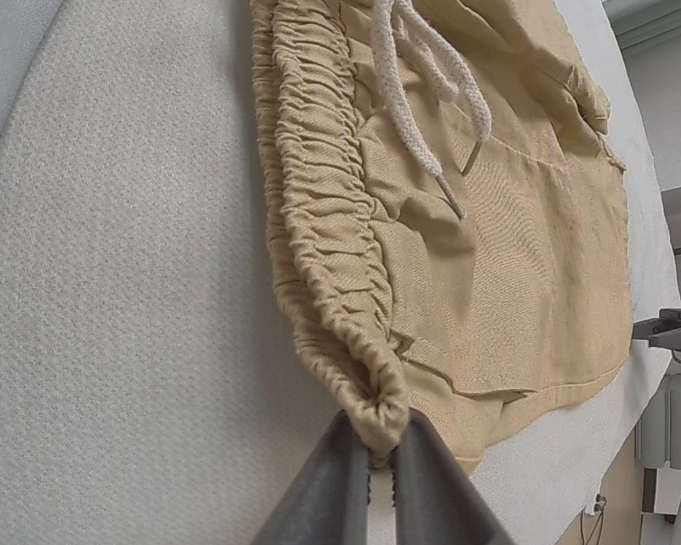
The real-world distance between the spot at pixel (x=642, y=290) and the spot at pixel (x=345, y=81) is approximately 53.4 cm.
The camera sees the spot at pixel (x=41, y=321) at a depth of 7.3 cm.
In camera coordinates, the spot at pixel (x=623, y=427) has a depth of 33.5 cm.
Along the camera's viewing axis, the spot at pixel (x=73, y=266) is 7.9 cm out.
The real-world distance between the spot at pixel (x=623, y=427) and the spot at pixel (x=41, y=321) is approximately 48.1 cm.
The photo places the spot at pixel (x=642, y=290) at a depth of 43.1 cm.
By my estimate, the spot at pixel (x=345, y=81) is 10.6 cm from the camera.
Seen from the camera, the spot at pixel (x=204, y=83) lies at a depth of 10.2 cm.
